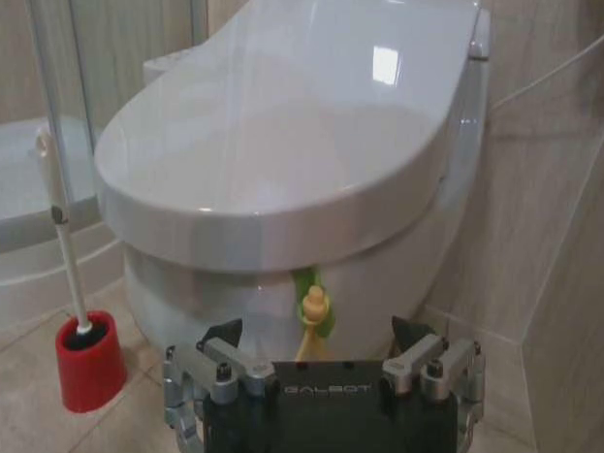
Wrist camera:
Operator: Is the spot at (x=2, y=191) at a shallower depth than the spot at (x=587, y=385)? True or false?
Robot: False
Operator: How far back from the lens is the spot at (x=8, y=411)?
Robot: 47.8 centimeters
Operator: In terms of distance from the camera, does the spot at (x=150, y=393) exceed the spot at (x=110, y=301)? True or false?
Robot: False
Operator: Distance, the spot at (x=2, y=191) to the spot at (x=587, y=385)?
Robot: 109.2 centimeters
